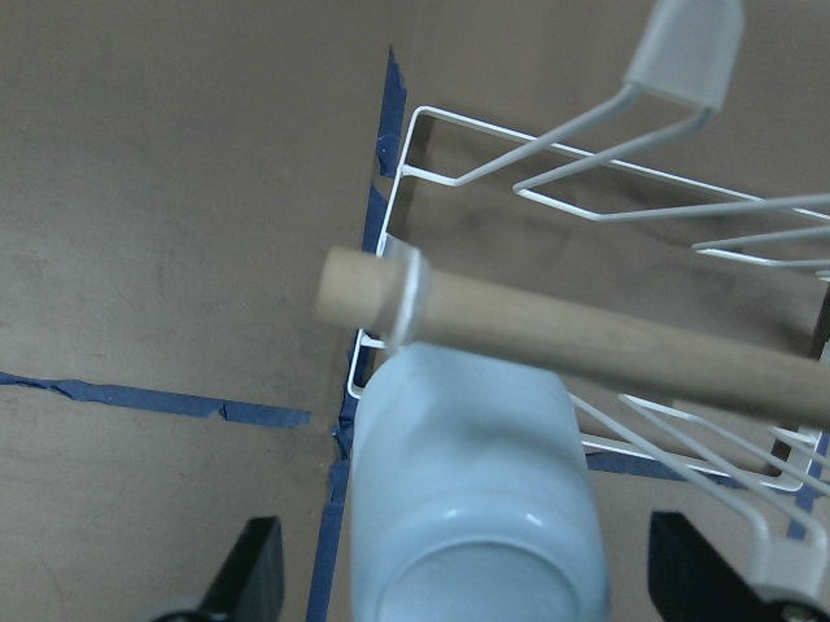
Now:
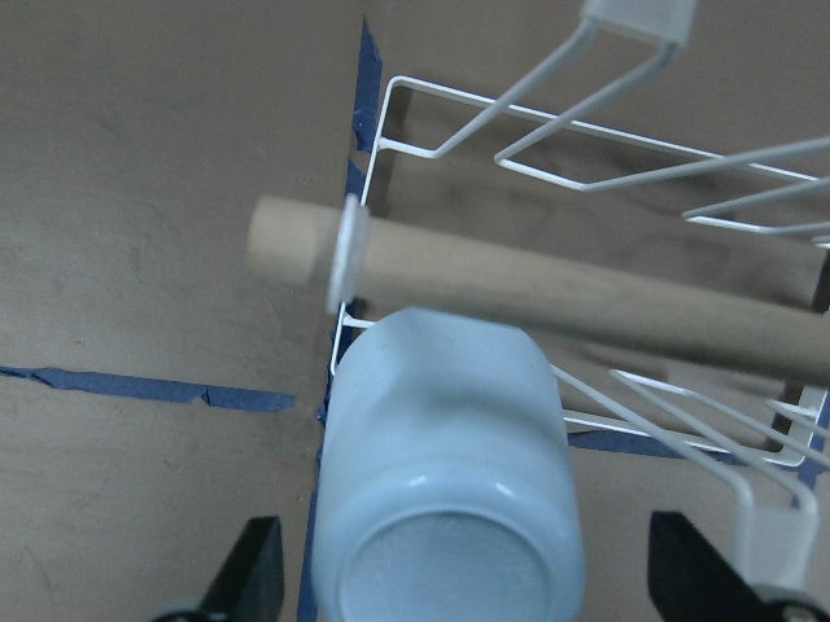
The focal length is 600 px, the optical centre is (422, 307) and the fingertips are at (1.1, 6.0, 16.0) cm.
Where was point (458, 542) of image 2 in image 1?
[493, 570]
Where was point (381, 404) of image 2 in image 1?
[415, 435]
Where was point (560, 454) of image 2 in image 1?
[585, 485]
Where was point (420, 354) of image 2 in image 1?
[451, 385]
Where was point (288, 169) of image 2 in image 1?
[313, 191]
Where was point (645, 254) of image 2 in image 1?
[654, 283]
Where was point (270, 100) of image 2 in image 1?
[297, 124]
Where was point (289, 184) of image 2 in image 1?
[313, 207]
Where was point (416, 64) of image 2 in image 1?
[442, 94]
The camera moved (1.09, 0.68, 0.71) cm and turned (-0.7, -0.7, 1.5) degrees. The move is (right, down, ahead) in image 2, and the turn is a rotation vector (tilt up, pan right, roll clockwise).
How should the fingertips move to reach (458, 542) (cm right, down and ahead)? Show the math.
Same point in image 1: (493, 570)
Lens distortion: small
Corrected for the turn = (493, 570) rotated by (0.7, 0.7, -1.5) degrees = (507, 560)
Disparity in x = 507 − 458 = 49 px
Pixels from centre = 507 − 422 = 85 px
Depth = (focal length × move right − pixels from centre × move ahead) ÷ disparity = (600 × 1.09 − 85 × 0.71) ÷ 49 = (654 − 60.35) ÷ 49 = 593.65 ÷ 49 = 12.1 cm
Right of the camera = (x − centre x) × depth ÷ focal length = (458 − 422) × 12.1 ÷ 600 = 0.7 cm
Down from the camera = (y − centre y) × depth ÷ focal length = (542 − 307) × 12.1 ÷ 600 = 4.7 cm
Offset = (right, down, depth) − fingertips = (0.7, 4.7, 12.1) − (1.1, 6.0, 16.0) = (-0.4, -1.3, -3.9) cm
Is that point where the fingertips would close? maybe
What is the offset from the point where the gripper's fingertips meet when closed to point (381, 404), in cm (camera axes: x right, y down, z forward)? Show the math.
Same point in image 1: (415, 435)
Lens distortion: small
Corrected for the turn = (415, 435) rotated by (0.7, 0.7, -1.5) degrees = (426, 427)
Disparity in x = 426 − 381 = 45 px
Pixels from centre = 426 − 422 = 4 px
Depth = (focal length × move right − pixels from centre × move ahead) ÷ disparity = (600 × 1.09 − 4 × 0.71) ÷ 45 = (654 − 2.84) ÷ 45 = 651.16 ÷ 45 = 14.5 cm
Right of the camera = (x − centre x) × depth ÷ focal length = (381 − 422) × 14.5 ÷ 600 = -1.0 cm
Down from the camera = (y − centre y) × depth ÷ focal length = (404 − 307) × 14.5 ÷ 600 = 2.3 cm
Offset = (right, down, depth) − fingertips = (-1.0, 2.3, 14.5) − (1.1, 6.0, 16.0) = (-2.1, -3.7, -1.5) cm
Is that point where the fingertips would close? no
